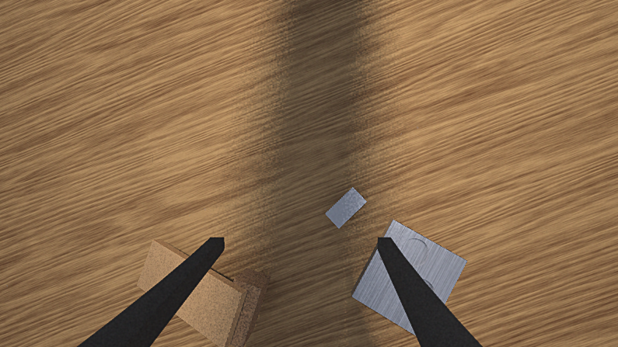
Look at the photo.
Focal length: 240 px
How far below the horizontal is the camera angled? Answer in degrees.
82 degrees.
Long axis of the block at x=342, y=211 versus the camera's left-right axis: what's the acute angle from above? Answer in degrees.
43 degrees.
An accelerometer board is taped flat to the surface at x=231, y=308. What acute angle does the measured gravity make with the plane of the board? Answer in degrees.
74 degrees.
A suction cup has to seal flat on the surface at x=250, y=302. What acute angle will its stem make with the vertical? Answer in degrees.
0 degrees.
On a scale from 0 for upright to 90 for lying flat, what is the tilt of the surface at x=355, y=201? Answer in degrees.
90 degrees.
